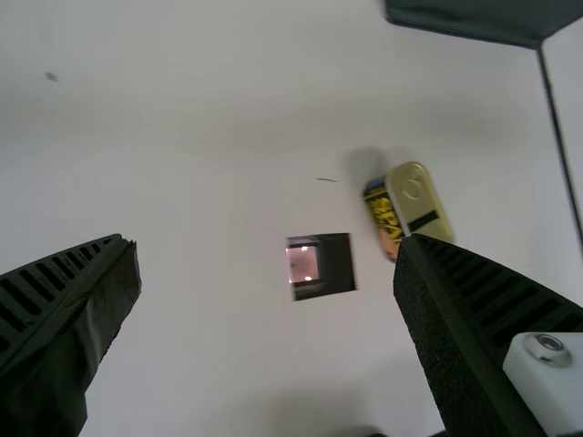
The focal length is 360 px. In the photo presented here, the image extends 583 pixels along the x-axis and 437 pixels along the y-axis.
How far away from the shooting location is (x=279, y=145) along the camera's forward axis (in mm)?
358

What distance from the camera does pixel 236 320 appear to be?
1.034 ft

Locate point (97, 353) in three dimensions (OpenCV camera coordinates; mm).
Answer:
(-48, 35, 88)

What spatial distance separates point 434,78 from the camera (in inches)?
17.89

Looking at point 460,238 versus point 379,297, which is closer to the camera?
point 379,297

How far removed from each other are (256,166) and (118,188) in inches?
4.86

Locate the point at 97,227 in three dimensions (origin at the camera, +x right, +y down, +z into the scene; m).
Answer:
(-0.157, 0.012, 0.286)

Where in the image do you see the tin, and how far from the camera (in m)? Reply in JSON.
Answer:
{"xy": [419, 208], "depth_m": 0.345}

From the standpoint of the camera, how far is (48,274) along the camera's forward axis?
9.0cm

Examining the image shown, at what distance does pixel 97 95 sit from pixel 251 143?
0.458ft

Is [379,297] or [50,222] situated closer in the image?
[50,222]

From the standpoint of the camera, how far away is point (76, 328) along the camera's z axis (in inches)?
3.05

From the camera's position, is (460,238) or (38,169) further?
(460,238)

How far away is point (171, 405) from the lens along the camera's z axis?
11.22 inches

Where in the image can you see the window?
(321, 265)

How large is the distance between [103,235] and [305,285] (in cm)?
18.4

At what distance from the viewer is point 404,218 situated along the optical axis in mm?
341

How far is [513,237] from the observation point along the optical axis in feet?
1.523
